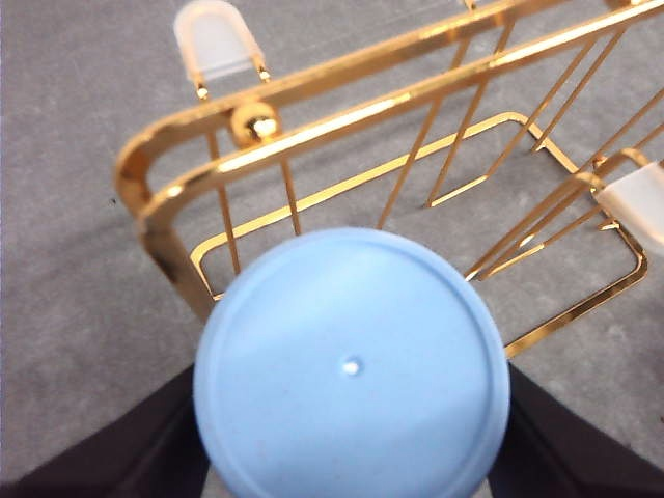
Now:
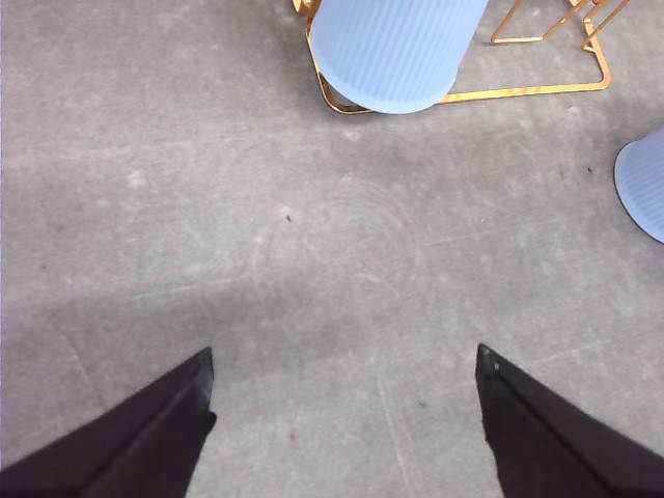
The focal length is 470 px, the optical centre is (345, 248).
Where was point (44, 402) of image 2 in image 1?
out of view
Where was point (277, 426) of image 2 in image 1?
out of view
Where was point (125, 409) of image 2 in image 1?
on the gripper
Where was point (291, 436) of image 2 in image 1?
out of view
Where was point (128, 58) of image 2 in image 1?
out of view
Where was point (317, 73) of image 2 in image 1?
hidden
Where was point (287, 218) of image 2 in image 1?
out of view
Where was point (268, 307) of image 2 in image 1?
out of view
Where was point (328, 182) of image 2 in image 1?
out of view
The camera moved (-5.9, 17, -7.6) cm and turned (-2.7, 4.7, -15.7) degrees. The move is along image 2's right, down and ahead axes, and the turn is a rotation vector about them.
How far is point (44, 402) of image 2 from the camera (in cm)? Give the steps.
Same point in image 1: out of view, so can't triangulate
Estimated depth: about 20.7 cm
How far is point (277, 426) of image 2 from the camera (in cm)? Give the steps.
Same point in image 1: out of view, so can't triangulate
Estimated depth: about 22.8 cm
